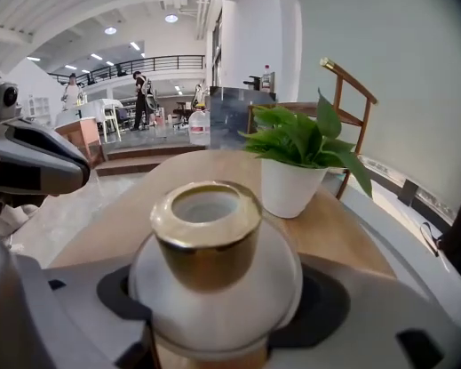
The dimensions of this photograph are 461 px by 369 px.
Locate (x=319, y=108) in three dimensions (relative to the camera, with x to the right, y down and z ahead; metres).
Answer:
(0.125, -0.103, 0.156)

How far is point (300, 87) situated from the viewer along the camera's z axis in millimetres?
893

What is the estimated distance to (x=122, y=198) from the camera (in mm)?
235

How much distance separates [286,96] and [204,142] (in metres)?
1.276

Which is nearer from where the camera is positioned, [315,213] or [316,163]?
[316,163]

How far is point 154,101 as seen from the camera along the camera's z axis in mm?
3391

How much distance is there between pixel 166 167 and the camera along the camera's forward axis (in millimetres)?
402

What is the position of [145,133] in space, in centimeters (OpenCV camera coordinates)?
(-200.4, -124.8, 273.9)

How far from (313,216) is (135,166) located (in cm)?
179.2

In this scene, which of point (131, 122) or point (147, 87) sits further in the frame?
point (131, 122)

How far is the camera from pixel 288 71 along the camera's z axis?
2.777ft

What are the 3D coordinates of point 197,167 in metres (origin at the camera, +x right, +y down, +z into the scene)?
(-0.104, -0.054, 0.417)

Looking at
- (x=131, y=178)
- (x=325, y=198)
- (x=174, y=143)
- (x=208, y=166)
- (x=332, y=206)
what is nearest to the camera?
(x=332, y=206)

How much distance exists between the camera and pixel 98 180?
1.202 meters

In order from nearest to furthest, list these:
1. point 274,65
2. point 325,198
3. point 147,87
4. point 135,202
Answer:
1. point 135,202
2. point 325,198
3. point 274,65
4. point 147,87

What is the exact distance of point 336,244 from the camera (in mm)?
173

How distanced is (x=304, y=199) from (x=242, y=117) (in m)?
0.931

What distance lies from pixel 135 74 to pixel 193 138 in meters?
3.278

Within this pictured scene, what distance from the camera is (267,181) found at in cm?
21.8

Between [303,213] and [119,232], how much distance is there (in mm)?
317

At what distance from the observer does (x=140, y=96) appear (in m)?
2.822

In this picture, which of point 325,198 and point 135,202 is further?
point 325,198

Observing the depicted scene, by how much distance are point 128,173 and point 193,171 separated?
5.099 ft
